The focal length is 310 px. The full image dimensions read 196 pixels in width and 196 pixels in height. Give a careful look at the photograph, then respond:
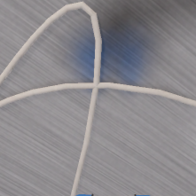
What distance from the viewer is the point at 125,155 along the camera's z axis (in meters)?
0.188

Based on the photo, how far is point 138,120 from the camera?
17.8 cm

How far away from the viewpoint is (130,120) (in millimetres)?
178

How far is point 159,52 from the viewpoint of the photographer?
0.531ft

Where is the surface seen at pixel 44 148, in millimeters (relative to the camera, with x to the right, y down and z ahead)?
(-33, 31, 188)

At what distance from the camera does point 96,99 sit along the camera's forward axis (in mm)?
171

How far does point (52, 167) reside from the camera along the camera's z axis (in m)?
0.193

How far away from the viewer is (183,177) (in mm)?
193

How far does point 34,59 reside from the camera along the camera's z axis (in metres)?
0.166

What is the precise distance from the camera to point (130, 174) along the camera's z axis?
19.3cm
